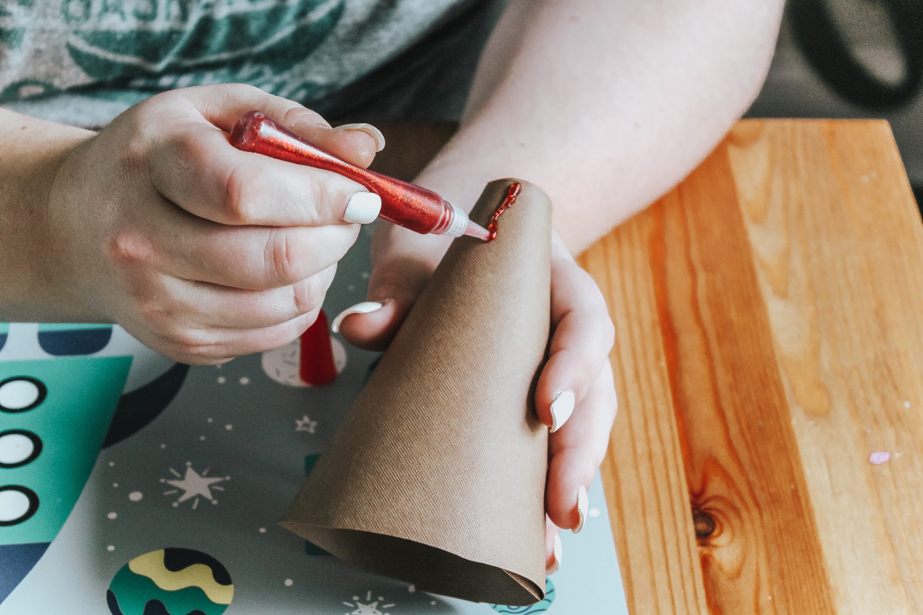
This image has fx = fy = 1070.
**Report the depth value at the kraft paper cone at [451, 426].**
40.3cm

